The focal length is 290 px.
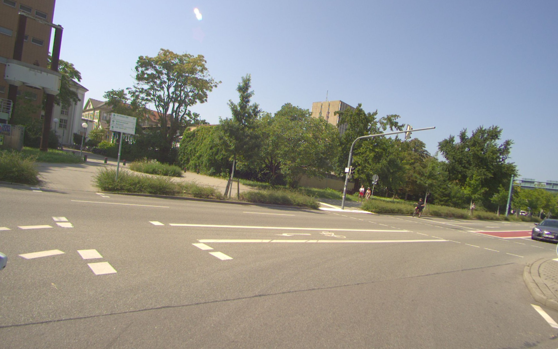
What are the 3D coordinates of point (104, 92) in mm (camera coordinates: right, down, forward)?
(-26836, -12136, 45683)

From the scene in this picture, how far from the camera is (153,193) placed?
45.7ft

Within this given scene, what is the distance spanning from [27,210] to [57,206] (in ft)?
3.55

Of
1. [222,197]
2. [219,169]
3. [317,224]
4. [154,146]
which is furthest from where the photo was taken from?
[154,146]

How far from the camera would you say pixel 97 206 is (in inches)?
353

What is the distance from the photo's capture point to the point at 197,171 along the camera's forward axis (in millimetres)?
34477

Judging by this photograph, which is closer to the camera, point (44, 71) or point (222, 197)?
point (222, 197)

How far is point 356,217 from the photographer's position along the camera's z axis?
56.8ft

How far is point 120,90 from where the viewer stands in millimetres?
48217

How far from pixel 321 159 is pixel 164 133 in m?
29.6

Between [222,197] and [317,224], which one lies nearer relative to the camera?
[317,224]

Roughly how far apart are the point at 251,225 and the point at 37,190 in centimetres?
785

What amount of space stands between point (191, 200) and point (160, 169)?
11164mm

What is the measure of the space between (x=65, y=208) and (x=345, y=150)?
32403 millimetres

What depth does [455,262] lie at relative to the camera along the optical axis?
25.9 feet

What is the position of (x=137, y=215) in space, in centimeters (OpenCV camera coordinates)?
(-410, 114, 849)

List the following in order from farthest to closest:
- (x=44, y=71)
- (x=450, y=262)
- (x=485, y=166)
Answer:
(x=485, y=166) > (x=44, y=71) > (x=450, y=262)

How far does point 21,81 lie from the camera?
24.0 metres

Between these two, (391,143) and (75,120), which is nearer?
(391,143)

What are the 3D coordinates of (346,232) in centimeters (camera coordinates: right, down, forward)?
(254, 209, 1091)

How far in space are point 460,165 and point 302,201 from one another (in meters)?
58.7

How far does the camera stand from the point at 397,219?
20404mm

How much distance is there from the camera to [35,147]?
28.2m
